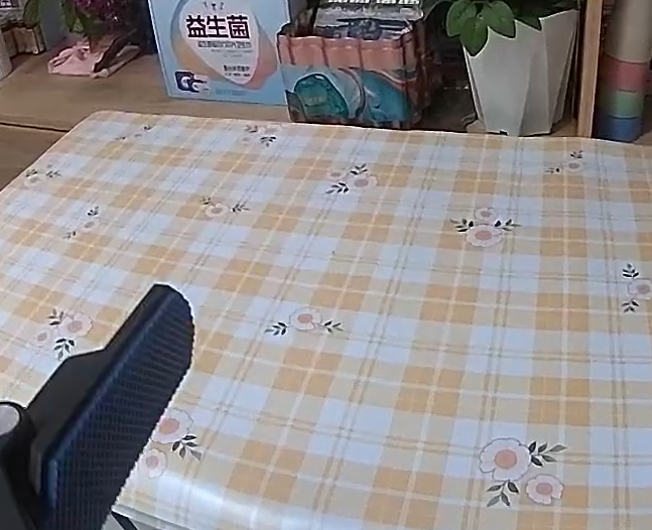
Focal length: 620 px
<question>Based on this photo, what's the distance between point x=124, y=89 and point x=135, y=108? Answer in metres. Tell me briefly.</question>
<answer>Point x=124, y=89 and point x=135, y=108 are 0.104m apart.</answer>
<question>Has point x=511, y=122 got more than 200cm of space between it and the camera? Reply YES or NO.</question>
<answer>NO</answer>
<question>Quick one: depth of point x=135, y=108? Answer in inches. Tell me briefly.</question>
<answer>Point x=135, y=108 sits 42.2in from the camera.</answer>
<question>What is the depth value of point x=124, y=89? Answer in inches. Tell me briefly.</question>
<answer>The estimated depth of point x=124, y=89 from the camera is 45.0in.</answer>
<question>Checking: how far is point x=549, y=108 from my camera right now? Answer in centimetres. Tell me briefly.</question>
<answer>The camera sees point x=549, y=108 at a depth of 79.8cm.</answer>
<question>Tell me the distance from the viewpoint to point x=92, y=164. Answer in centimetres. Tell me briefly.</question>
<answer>From where the picture was taken, point x=92, y=164 is about 85.9cm away.</answer>
